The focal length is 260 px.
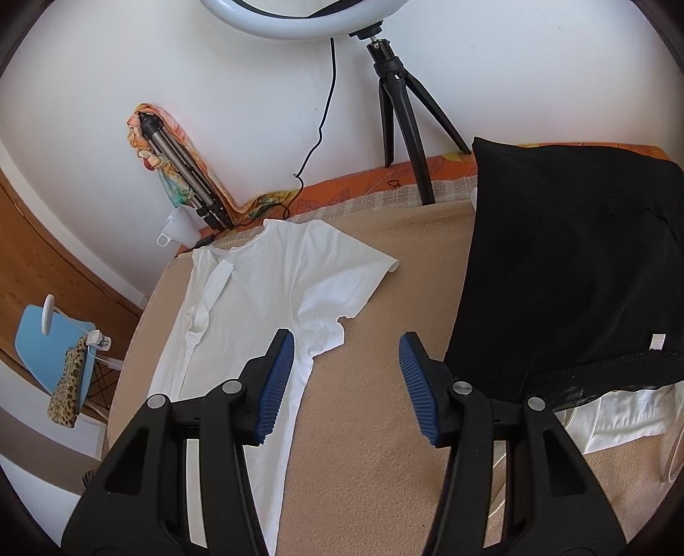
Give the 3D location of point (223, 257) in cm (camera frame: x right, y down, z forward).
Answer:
(-20.7, -2.7, 42.7)

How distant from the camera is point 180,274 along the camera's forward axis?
51.2 cm

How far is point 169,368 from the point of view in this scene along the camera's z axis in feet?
1.027

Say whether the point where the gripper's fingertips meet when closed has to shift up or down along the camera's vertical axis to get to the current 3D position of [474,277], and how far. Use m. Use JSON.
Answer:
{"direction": "up", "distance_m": 0.034}

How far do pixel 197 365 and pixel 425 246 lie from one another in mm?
306

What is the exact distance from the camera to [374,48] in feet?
0.679

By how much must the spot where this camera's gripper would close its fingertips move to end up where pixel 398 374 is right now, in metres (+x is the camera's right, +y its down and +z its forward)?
(0.040, 0.039, 0.053)

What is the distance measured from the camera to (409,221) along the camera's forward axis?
10.73 inches

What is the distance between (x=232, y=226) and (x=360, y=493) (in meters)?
0.512

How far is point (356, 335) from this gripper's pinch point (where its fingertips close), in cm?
9.4

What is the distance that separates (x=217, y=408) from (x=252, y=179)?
487mm

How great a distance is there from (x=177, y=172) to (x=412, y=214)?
0.436 meters

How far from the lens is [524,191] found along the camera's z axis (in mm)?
122

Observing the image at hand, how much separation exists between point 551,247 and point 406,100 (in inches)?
8.85

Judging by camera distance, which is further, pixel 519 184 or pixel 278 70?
pixel 278 70

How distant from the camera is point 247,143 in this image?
402 millimetres

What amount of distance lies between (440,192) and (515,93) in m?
0.191

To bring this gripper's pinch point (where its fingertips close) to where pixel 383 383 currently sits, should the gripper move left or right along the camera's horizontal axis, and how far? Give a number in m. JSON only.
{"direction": "right", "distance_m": 0.029}

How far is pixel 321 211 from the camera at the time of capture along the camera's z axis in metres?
0.384

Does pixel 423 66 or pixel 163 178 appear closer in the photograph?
pixel 423 66

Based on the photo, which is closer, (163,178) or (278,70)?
(278,70)

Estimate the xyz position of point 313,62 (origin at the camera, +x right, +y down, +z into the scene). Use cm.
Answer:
(-4.0, -28.3, 27.0)

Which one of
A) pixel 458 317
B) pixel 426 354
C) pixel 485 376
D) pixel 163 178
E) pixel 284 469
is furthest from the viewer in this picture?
pixel 163 178

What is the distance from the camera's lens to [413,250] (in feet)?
0.814

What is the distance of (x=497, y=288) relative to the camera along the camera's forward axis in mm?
125

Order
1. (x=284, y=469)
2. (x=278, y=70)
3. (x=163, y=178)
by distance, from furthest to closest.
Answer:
1. (x=163, y=178)
2. (x=278, y=70)
3. (x=284, y=469)

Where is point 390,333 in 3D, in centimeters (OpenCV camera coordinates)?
(3.8, 4.9, 20.7)
